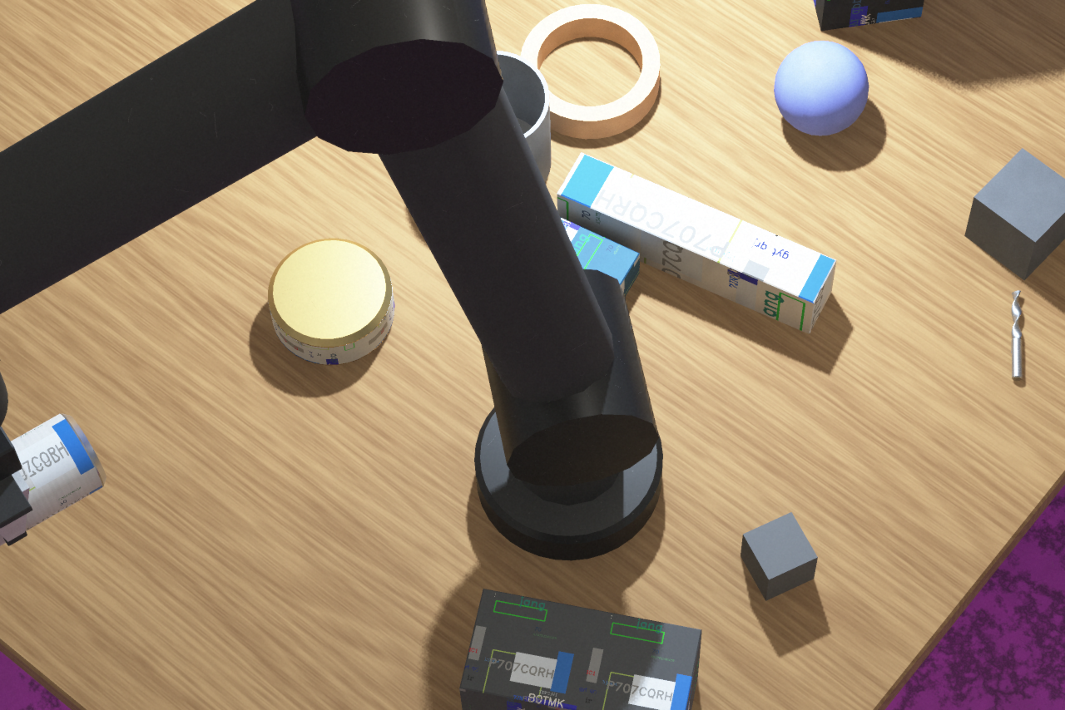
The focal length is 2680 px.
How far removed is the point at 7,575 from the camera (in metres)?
1.770

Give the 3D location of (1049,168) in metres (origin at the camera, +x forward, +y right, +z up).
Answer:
(1.835, 0.354, 0.128)

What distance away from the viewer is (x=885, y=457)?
5.889 feet

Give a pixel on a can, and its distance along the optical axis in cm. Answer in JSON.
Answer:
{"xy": [331, 301], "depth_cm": 182.0}

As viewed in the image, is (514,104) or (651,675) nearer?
(651,675)

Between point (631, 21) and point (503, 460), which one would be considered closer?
point (503, 460)

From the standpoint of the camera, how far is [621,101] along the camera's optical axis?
1.903m

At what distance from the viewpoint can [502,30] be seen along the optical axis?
1962 mm

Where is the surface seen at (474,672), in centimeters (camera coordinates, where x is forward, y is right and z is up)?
(164.1, -3.5, -19.5)

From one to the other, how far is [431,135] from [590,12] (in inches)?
26.21

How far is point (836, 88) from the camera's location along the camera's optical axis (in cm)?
186.0

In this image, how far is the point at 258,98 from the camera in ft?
4.200

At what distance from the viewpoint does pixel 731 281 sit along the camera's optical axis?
1.829 meters

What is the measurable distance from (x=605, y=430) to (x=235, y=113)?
416mm

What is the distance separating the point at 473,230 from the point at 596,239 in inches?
17.32

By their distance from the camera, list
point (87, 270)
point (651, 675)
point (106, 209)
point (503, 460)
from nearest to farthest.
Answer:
point (106, 209) < point (651, 675) < point (503, 460) < point (87, 270)

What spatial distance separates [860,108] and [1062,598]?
0.751m

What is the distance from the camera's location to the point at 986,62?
193.9cm
